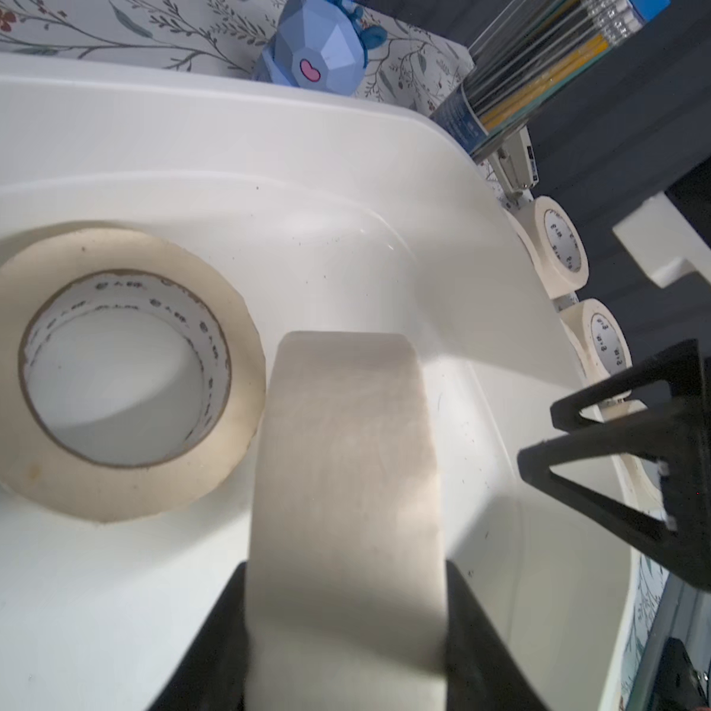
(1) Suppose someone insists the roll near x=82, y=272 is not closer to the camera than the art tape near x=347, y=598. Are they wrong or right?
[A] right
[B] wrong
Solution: A
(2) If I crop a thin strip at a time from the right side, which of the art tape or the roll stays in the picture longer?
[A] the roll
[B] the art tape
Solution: A
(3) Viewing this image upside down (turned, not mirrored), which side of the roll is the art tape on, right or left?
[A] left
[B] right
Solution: A
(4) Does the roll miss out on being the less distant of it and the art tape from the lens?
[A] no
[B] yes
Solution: B
